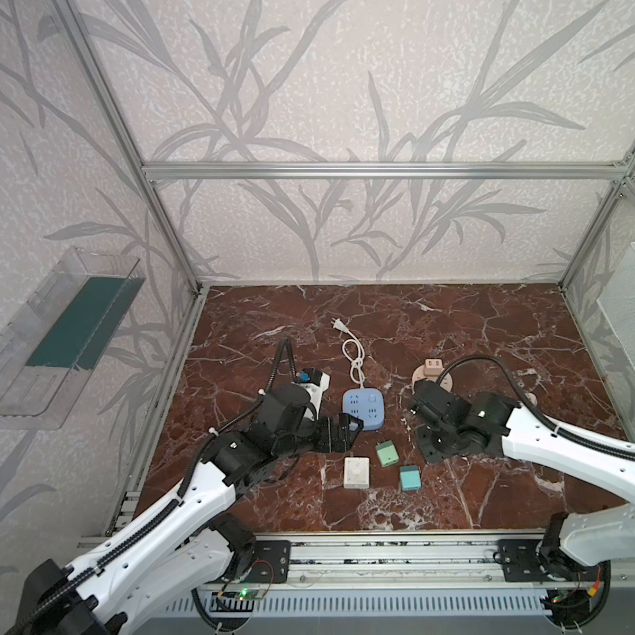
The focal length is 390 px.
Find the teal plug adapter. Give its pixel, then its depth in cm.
(411, 476), 83.9 cm
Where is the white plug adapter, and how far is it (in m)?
(356, 472), 0.839 m
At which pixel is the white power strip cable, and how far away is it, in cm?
(353, 350), 108.1 cm
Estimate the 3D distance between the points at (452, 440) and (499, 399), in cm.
11.1
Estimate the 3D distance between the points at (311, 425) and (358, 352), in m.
0.407
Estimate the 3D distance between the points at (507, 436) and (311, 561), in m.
0.497
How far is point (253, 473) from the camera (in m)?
0.538
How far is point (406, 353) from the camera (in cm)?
107.4
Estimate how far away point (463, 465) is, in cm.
87.8
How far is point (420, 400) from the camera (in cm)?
61.5
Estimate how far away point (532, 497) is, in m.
0.836
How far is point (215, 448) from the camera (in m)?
0.549
